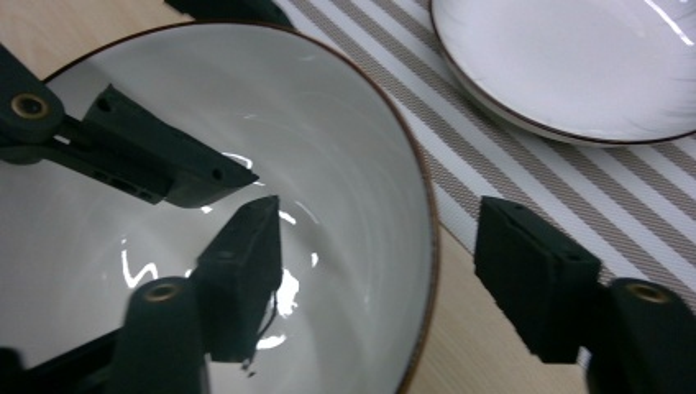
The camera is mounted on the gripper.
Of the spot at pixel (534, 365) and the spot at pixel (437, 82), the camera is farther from the spot at pixel (437, 82).
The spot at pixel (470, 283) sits 18.5 centimetres from the camera.
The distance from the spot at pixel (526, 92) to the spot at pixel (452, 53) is 5.1 centimetres.
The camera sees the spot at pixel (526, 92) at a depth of 21.8 centimetres.
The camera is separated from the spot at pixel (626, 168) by 20.6 centimetres.
